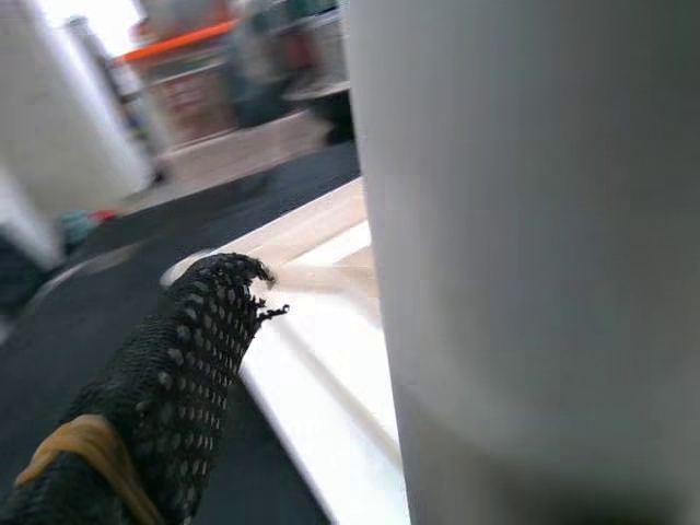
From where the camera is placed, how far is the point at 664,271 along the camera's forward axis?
0.063 m

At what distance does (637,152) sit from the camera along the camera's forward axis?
0.209 ft

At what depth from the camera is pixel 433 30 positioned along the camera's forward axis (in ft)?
0.244

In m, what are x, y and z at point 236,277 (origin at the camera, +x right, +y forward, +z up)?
(-0.022, 0.084, -0.004)

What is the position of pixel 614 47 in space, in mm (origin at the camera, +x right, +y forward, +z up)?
(59, 99, 46)

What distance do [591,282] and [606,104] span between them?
0.026 metres

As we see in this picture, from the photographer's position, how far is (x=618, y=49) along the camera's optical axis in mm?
99

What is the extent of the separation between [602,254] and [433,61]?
0.135 ft

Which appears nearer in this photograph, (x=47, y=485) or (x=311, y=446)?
(x=47, y=485)

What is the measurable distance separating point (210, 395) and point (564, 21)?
0.107 m

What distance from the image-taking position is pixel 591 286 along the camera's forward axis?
0.068m

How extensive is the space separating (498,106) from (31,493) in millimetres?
90

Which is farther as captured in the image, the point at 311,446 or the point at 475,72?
the point at 311,446

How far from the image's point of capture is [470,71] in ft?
0.235

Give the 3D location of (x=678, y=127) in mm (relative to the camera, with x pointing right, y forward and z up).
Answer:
(72, 97, 28)

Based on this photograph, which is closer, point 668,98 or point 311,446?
point 668,98

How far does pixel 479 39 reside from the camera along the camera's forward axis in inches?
2.67

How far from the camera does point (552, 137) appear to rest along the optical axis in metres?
0.070

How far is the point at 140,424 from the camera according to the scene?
0.060m

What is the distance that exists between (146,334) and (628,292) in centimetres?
7.3
